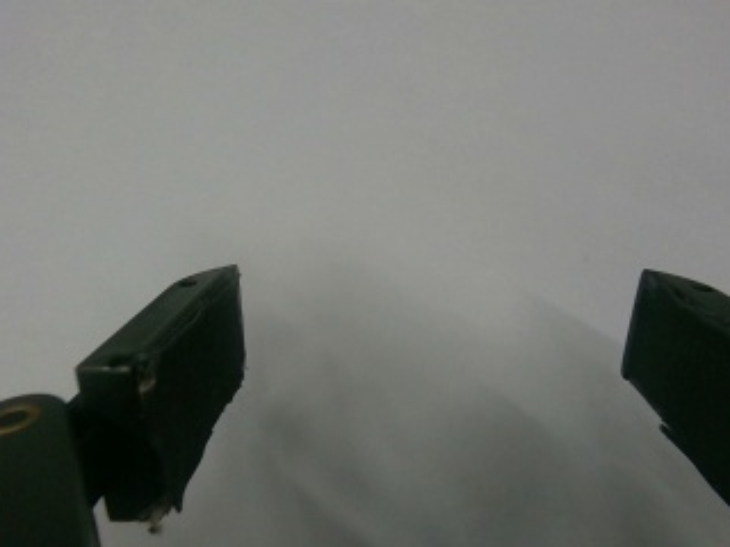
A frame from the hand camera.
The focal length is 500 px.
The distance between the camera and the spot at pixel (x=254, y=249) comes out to 152 mm.
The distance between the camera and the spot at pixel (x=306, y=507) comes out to 111 mm.
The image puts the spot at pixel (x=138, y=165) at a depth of 170 mm.
